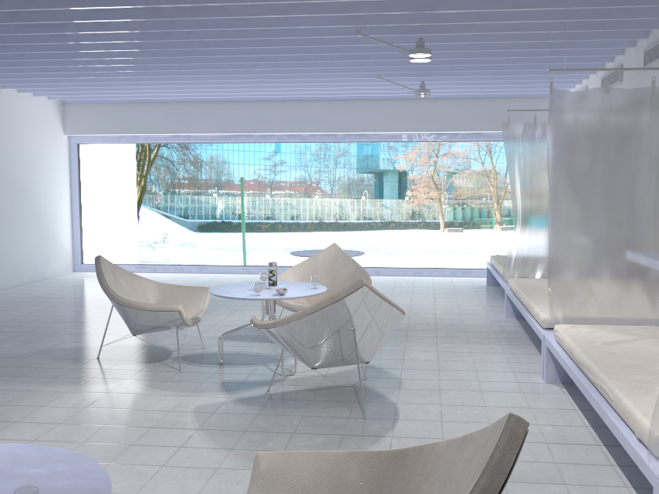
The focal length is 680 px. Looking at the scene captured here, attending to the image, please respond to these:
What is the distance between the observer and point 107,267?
500 cm

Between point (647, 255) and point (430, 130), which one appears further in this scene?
point (430, 130)

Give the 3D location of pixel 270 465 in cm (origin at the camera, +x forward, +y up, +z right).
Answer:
(198, -63, -17)

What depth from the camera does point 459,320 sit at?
6.39 meters

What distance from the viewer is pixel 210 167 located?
11574mm

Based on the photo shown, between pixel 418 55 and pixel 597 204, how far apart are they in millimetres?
1841

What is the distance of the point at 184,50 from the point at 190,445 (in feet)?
13.8

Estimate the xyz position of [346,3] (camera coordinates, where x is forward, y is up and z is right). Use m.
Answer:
(4.78, 1.70, 0.12)

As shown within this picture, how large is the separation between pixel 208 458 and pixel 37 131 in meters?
7.48

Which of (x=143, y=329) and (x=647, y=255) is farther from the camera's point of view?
(x=143, y=329)

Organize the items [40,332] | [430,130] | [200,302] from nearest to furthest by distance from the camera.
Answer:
[200,302], [40,332], [430,130]

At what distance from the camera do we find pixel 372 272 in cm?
968

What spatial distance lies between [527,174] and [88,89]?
5.61m

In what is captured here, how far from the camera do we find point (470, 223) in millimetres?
11032

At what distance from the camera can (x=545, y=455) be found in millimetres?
3144

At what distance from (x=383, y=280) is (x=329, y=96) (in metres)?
2.63

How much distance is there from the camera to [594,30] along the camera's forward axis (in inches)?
206

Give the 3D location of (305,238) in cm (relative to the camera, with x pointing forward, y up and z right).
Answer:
(1145, 14, -40)

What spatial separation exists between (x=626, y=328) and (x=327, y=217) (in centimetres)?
760

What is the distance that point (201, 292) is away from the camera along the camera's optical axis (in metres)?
5.35

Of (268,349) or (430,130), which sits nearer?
(268,349)

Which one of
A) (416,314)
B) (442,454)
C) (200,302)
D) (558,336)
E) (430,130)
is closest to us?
(442,454)

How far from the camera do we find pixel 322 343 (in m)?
3.80
